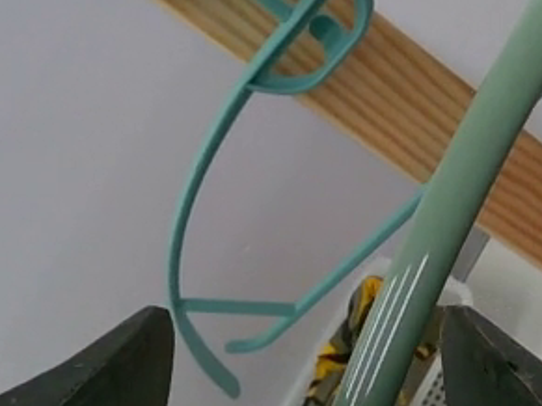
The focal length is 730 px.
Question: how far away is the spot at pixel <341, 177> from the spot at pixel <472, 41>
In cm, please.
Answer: about 35.0 centimetres

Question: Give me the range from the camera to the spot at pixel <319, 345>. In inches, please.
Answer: about 38.0 inches

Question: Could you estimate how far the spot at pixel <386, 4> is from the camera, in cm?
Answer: about 67.6 centimetres

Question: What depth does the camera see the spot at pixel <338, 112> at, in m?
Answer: about 0.296 metres

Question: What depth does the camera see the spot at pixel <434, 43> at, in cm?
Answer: about 68.7 centimetres

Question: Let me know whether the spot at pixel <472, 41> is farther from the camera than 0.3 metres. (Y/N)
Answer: Y

